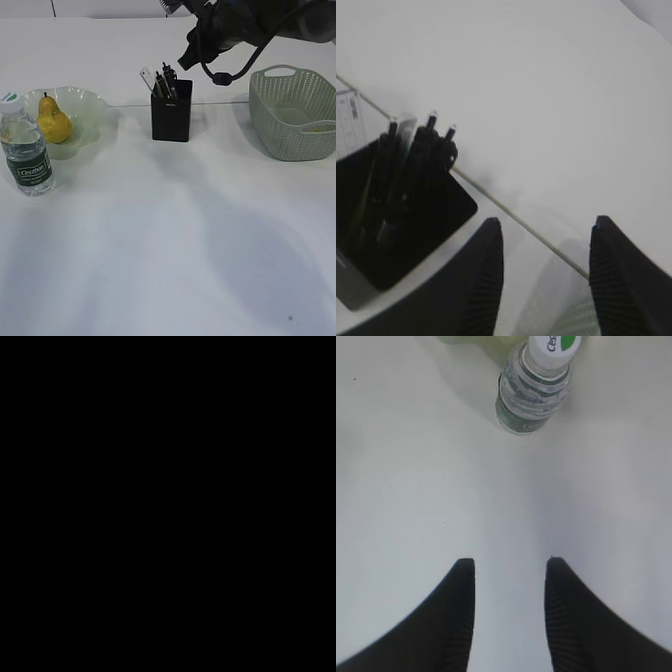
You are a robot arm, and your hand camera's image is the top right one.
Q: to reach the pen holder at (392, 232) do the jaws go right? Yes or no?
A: no
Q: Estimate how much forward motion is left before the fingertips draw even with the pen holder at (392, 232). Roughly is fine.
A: 7cm
